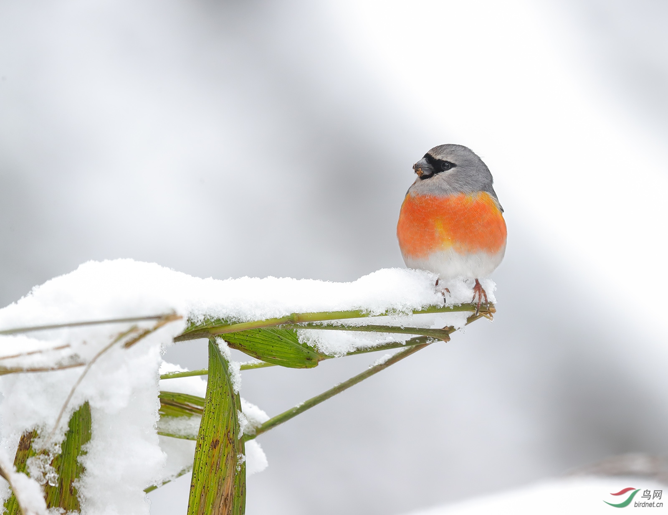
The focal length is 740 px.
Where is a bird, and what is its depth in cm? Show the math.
Pixel: (453, 218)
Edge pixels: (442, 145), (476, 312)
Size in the image = √((476 - 442)² + (312 - 145)²) = 170 px
True size ≈ 10.7 cm
Depth = focal length × true size / size in the image = 740 × 10.7 / 170 = 46.6 cm
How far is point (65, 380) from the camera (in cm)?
28.3
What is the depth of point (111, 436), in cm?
29.2
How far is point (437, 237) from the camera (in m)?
0.450
